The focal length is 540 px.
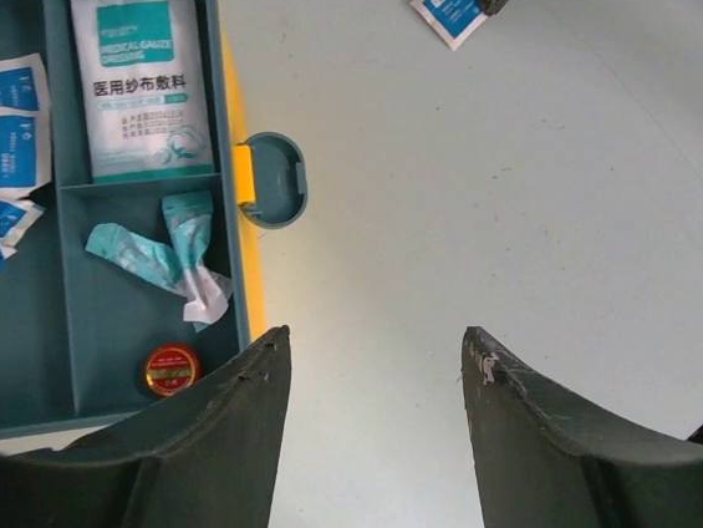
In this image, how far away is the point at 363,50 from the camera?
15.57 inches

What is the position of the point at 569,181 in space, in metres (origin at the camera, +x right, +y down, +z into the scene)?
(0.164, -0.062, 0.396)

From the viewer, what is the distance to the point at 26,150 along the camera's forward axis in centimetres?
26.4

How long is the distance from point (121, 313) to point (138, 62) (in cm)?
12.4

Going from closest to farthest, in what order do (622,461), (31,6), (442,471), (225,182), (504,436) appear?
(622,461) < (504,436) < (225,182) < (31,6) < (442,471)

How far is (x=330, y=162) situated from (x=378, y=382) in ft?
0.524

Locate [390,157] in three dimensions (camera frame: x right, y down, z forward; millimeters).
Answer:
(28, -77, 389)

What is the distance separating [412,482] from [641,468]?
350 millimetres

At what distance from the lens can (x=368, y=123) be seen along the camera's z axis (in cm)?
39.0

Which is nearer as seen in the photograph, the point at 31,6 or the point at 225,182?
the point at 225,182

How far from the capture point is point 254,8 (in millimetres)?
393

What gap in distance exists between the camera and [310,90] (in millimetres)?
390

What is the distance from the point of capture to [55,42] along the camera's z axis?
0.859 feet

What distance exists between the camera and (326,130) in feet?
1.273

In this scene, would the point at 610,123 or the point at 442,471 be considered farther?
the point at 610,123

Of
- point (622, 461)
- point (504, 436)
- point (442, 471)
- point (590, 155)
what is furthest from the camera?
point (590, 155)

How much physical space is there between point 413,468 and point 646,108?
32.5 cm

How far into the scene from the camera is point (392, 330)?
377 mm

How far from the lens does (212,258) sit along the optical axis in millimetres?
265

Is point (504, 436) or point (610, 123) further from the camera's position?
point (610, 123)

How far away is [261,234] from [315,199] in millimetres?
45

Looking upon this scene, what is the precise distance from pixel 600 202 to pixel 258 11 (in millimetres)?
290

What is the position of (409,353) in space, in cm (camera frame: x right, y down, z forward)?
(4.2, 6.3, 37.7)
